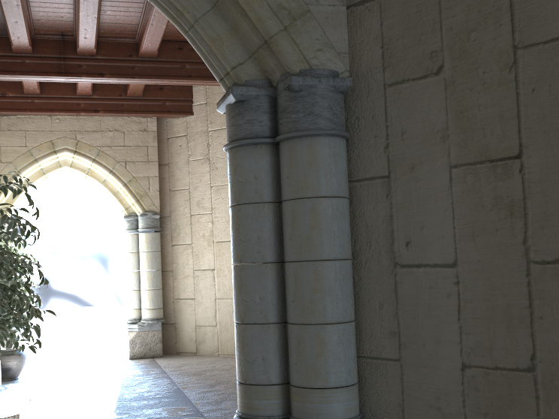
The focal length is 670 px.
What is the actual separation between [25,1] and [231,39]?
348cm

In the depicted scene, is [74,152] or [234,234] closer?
[234,234]

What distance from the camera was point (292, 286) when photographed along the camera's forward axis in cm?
247

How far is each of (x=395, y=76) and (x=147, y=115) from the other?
5957 millimetres

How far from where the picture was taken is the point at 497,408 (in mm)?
2182

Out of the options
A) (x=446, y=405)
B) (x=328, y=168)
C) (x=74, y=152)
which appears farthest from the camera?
(x=74, y=152)

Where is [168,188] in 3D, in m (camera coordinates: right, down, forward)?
(-1.39, -0.27, 8.31)

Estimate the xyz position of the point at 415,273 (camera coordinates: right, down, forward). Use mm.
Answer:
(489, 232, 2415)

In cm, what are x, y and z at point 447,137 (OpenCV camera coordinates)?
(58, -25, 235)

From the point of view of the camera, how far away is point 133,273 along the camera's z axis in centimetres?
805

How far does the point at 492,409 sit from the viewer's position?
7.20 feet

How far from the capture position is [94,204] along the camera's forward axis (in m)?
9.67

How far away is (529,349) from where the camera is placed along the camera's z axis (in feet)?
6.95

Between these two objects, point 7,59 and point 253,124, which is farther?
point 7,59

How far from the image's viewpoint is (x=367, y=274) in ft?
8.41

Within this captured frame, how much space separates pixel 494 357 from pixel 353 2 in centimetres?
143

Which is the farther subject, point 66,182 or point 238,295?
point 66,182

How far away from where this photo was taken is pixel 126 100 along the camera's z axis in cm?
796

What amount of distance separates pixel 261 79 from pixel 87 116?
19.0 feet

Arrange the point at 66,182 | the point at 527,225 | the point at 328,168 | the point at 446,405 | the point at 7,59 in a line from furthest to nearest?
the point at 66,182
the point at 7,59
the point at 328,168
the point at 446,405
the point at 527,225

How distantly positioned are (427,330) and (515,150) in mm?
683

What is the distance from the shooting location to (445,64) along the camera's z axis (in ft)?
7.76

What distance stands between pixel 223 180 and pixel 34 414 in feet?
12.5
